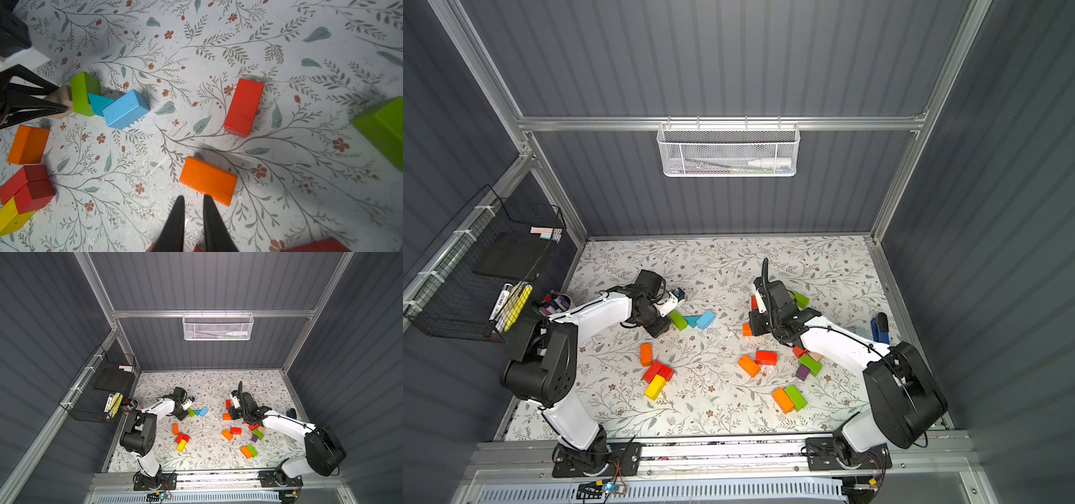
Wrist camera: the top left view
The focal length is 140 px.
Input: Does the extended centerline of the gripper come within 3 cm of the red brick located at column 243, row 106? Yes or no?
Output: No.
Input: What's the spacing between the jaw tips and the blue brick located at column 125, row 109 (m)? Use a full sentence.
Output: Measured at the fingertips, my distance to the blue brick located at column 125, row 109 is 0.161 m.
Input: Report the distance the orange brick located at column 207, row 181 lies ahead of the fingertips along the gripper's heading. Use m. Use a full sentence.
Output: In the pointing direction, the distance still to close between the jaws and the orange brick located at column 207, row 181 is 0.050 m.
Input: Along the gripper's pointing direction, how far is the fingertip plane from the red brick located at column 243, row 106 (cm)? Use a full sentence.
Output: The forward offset of the red brick located at column 243, row 106 from the gripper's fingertips along the tool axis is 9.2 cm.
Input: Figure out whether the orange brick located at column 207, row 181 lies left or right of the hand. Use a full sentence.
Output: To bring the tool in line with the orange brick located at column 207, row 181, nudge it right.
